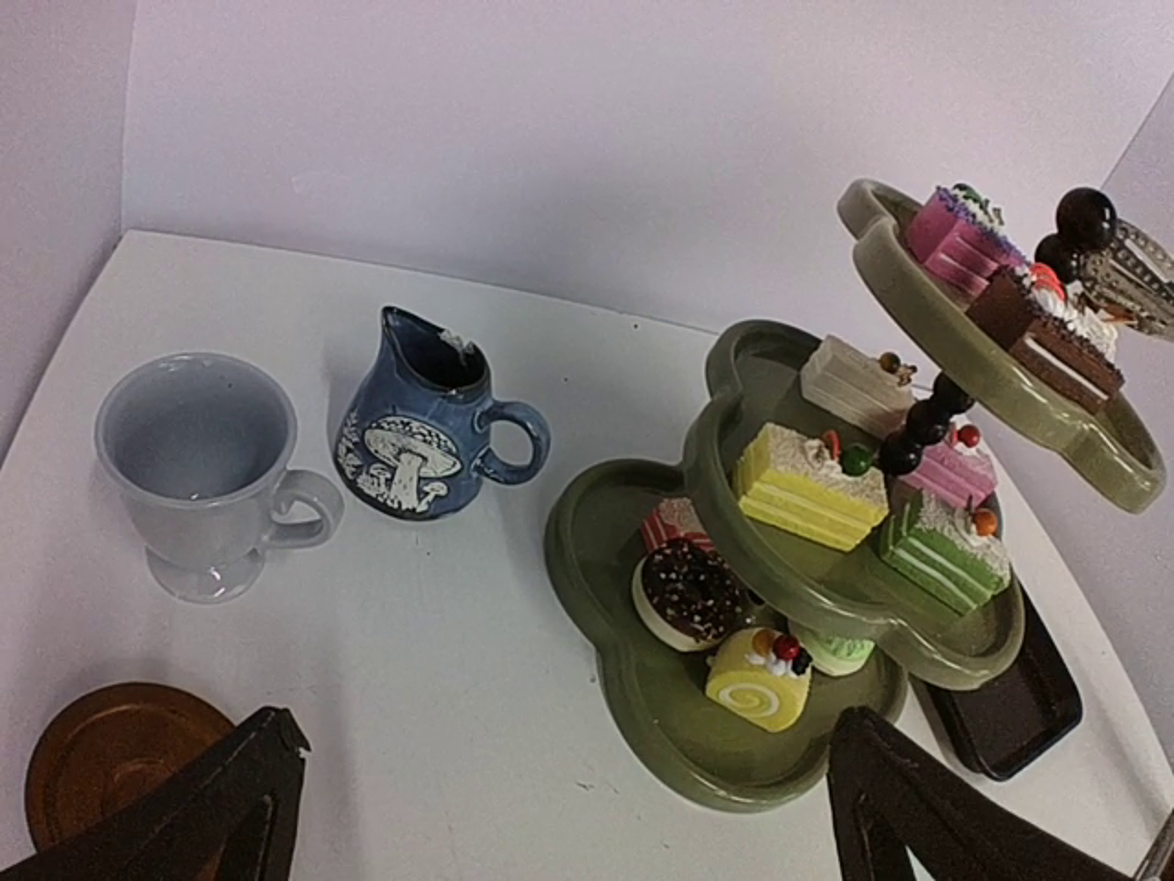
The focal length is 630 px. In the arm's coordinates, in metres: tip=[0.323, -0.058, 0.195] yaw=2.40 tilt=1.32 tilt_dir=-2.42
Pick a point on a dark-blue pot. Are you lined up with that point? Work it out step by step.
Dark-blue pot: at (419, 432)
Spot straight below the gripper: (395, 878)
Offset right in the image ≈ -0.031 m (measured parallel to the ground, though from here the point appears right of the landing spot)
Offset up in the image ≈ 0.205 m
Image right, in the arm's axes = (cos(yaw), sin(yaw)) = (cos(2.40), sin(2.40)) = (-0.737, 0.675)
Image up, in the arm's axes = (-sin(yaw), cos(yaw)) = (-0.675, -0.737)
Move = offset right × image right + offset up × image up = -0.031 × (-0.737, 0.675) + 0.205 × (-0.675, -0.737) = (-0.116, -0.172) m
New position = tip + move = (0.323, -0.058) + (-0.116, -0.172) = (0.207, -0.230) m
Distance to move = √((-0.116)² + (-0.172)²) = 0.207 m
Lined up (within 0.02 m)? 0.207 ≥ 0.02, so no
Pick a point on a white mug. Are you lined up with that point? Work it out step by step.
White mug: at (193, 468)
Spot straight below the gripper: (395, 878)
Offset right in the image ≈ -0.134 m
Offset up in the image ≈ 0.151 m
Image right, in the arm's axes = (cos(yaw), sin(yaw)) = (cos(2.40), sin(2.40)) = (-0.737, 0.675)
Image up, in the arm's axes = (-sin(yaw), cos(yaw)) = (-0.675, -0.737)
Move = offset right × image right + offset up × image up = -0.134 × (-0.737, 0.675) + 0.151 × (-0.675, -0.737) = (-0.003, -0.202) m
New position = tip + move = (0.323, -0.058) + (-0.003, -0.202) = (0.320, -0.260) m
Distance to move = √((-0.003)² + (-0.202)²) = 0.202 m
Lined up (within 0.02 m)? 0.202 ≥ 0.02, so no
